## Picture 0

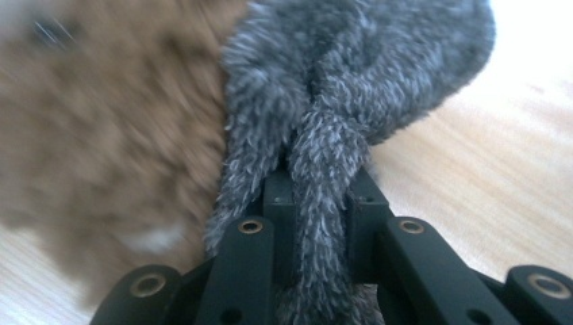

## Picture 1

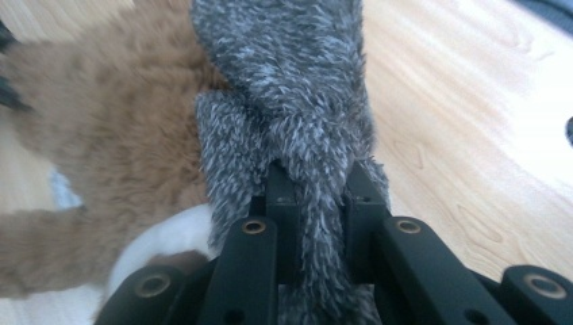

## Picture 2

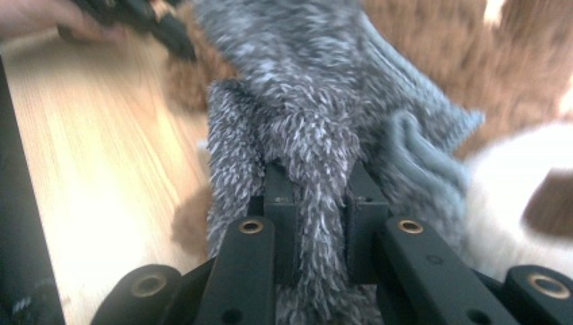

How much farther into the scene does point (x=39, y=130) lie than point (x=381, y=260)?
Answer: 163 mm.
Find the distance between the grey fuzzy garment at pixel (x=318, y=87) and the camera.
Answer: 94 mm.
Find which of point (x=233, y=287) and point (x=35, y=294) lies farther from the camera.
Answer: Point (x=35, y=294).
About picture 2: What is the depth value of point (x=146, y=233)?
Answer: 196 mm.
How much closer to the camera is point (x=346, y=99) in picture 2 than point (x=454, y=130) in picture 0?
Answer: 75 mm.
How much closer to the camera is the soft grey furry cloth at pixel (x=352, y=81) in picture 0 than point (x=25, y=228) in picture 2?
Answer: 105 mm.
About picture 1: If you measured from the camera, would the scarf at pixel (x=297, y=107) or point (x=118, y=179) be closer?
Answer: The scarf at pixel (x=297, y=107).
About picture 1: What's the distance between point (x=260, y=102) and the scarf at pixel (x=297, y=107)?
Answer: 17 mm.
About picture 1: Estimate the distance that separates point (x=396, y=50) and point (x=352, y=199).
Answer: 248 mm.
